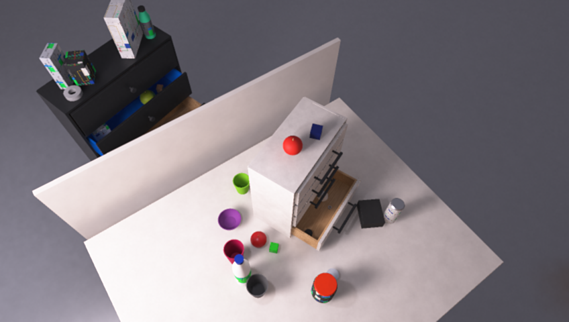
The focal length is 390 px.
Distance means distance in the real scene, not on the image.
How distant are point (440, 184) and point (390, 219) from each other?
1.035 m

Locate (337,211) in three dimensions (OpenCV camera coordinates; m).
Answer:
(0.202, 0.192, 1.481)

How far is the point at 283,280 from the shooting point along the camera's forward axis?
1.436 meters

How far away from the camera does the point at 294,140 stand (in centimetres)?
121.7

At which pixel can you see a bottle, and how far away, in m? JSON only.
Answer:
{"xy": [241, 270], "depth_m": 1.285}

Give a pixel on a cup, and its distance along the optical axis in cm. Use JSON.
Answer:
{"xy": [233, 249], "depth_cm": 145.7}

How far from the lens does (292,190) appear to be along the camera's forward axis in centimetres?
119.4

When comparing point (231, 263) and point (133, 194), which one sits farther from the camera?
point (133, 194)

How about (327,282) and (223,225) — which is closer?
(327,282)

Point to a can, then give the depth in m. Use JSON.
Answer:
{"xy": [394, 210], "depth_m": 1.454}

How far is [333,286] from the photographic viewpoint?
1319mm

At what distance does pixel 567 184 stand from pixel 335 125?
1.939m

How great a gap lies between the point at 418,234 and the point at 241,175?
74.1cm

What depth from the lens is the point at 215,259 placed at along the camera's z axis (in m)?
1.471

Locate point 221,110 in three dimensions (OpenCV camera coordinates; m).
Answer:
(-0.246, -0.198, 1.530)

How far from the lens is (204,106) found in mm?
1468

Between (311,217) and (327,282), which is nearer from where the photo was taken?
(327,282)

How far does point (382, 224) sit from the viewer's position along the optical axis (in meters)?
1.526

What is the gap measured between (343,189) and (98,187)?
37.09 inches

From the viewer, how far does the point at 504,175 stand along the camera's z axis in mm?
2443

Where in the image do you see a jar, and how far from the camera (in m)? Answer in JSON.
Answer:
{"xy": [324, 288], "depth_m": 1.316}
